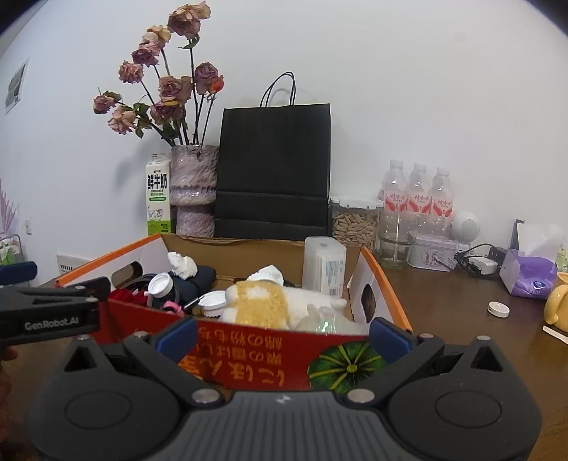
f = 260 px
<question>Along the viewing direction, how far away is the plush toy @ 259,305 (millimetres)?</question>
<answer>229 mm.</answer>
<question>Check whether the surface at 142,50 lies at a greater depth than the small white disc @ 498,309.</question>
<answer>Yes.</answer>
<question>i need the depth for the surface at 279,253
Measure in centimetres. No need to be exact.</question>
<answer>40 cm.</answer>
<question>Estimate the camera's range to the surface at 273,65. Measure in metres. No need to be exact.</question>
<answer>0.58 m.</answer>
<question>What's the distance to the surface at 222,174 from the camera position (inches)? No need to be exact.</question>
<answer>23 in.</answer>
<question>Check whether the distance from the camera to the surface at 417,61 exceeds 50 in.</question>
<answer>No.</answer>
